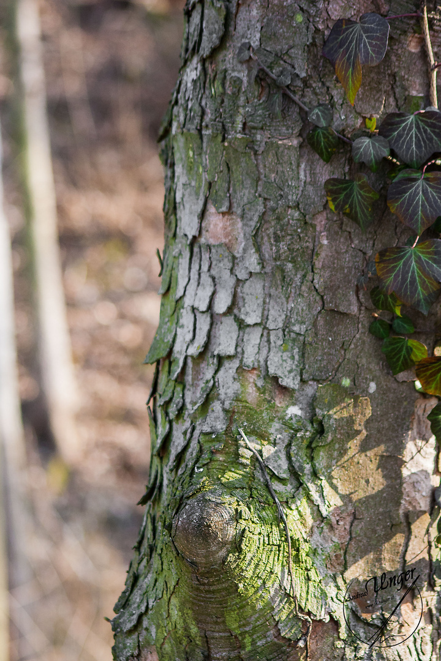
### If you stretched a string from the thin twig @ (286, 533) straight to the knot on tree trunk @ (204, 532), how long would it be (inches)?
2.5 in

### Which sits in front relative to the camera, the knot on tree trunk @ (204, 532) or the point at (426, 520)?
The knot on tree trunk @ (204, 532)

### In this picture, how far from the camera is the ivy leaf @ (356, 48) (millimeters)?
430 mm

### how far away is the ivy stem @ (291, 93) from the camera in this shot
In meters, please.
0.453 m

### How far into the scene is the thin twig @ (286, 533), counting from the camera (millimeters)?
429 mm

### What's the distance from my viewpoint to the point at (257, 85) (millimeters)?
464 mm

